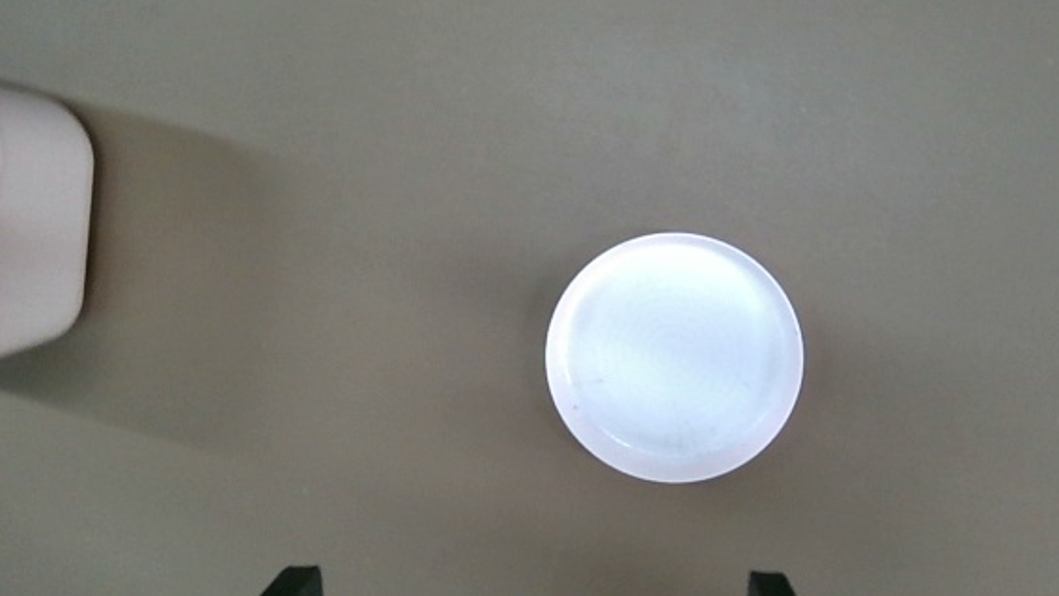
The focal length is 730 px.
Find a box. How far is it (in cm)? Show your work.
Pixel: (34, 221)
Edge pixels: (41, 96), (41, 344)
Size in pixels = 344 − 96 = 248 px
Actual size ≈ 18.7 cm
Depth = focal length × actual size / size in pixels = 730 × 18.7 / 248 = 55.0 cm
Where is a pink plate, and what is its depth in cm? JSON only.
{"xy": [675, 357], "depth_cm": 53.6}
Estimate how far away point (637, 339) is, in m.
0.536
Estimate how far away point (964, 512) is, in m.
0.532
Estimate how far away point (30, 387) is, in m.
0.618
